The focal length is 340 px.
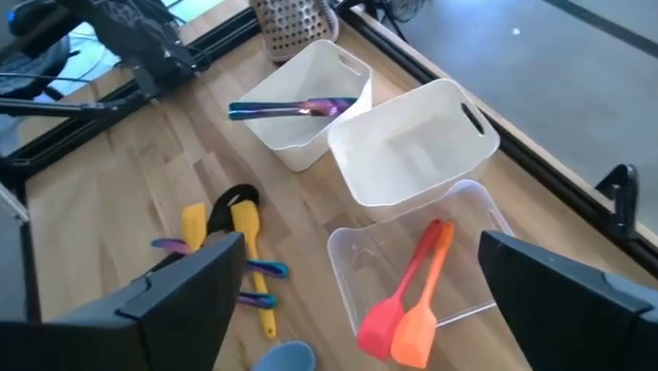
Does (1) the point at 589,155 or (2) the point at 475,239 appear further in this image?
(1) the point at 589,155

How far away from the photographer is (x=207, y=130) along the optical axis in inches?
25.76

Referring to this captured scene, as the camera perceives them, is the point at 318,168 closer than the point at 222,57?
Yes

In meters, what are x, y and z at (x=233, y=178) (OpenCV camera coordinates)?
(-0.161, -0.013, 0.586)

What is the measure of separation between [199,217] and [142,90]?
0.366m

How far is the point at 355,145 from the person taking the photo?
514 millimetres

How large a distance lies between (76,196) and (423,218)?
0.641 meters

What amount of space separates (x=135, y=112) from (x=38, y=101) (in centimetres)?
15.8

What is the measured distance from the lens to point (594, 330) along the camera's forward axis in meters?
0.066

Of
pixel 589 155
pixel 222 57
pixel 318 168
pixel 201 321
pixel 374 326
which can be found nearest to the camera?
pixel 201 321

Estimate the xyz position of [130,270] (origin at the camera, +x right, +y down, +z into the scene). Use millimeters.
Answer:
(-317, 135, 551)

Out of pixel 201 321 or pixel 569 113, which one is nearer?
pixel 201 321

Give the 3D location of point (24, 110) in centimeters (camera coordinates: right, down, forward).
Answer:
(-55.4, -13.6, 63.1)

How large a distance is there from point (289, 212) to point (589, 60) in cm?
166.3

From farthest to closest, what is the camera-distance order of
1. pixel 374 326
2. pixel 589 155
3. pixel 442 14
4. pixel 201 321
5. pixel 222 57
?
1. pixel 442 14
2. pixel 589 155
3. pixel 222 57
4. pixel 374 326
5. pixel 201 321

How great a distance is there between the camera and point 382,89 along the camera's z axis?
597 millimetres

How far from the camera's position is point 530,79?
4.945 ft

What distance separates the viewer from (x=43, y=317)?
1.800 ft

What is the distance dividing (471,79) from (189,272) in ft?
5.707

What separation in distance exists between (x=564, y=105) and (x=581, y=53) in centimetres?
32.0

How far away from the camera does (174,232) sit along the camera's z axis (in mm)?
564

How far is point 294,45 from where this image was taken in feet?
2.120

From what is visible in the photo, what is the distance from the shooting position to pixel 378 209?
42.4 cm
